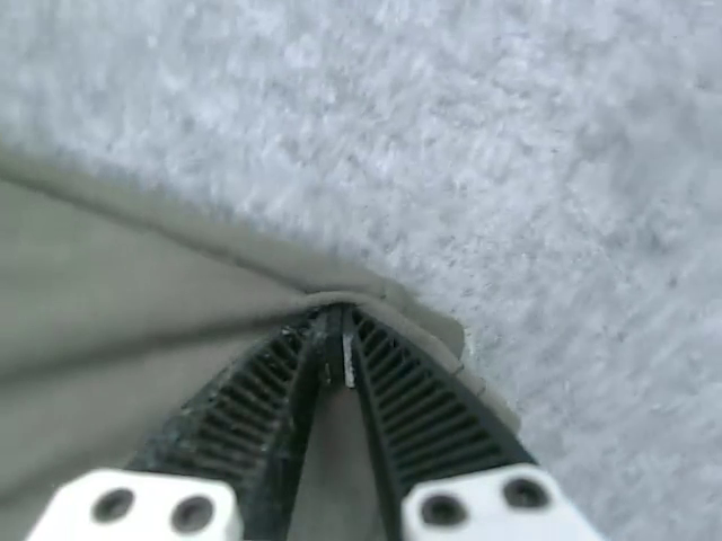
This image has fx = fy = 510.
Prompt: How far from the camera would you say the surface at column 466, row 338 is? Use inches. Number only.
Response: 5.5

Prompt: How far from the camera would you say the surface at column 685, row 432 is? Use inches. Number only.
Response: 6.0

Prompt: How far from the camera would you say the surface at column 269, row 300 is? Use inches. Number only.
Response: 5.2

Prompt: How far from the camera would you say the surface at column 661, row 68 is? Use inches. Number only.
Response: 5.4

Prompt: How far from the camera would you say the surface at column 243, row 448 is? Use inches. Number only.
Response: 3.5

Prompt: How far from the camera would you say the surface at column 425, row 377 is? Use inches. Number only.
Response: 4.2

